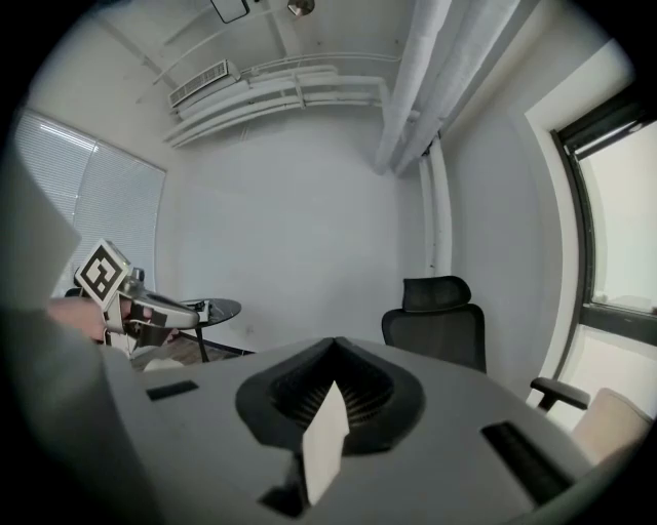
(1) For this image, determine the depth of point 400,296.
Solution: 141 centimeters
(2) Is point 468,312 nearer than 29 centimeters to the camera or not? Yes or no?
Solution: No
(3) So how far away from us is point 415,191 in this picture?
Solution: 138 centimeters
(4) How far is point 219,329 from me, looking through this camera?
Solution: 159 centimeters
(5) Quick one: depth of point 296,296?
Solution: 150 centimeters
(6) dist point 296,296 to point 415,191?
Solution: 161 centimeters
(7) I want to know how far point 400,296 is from point 259,236.
Solution: 156 centimeters
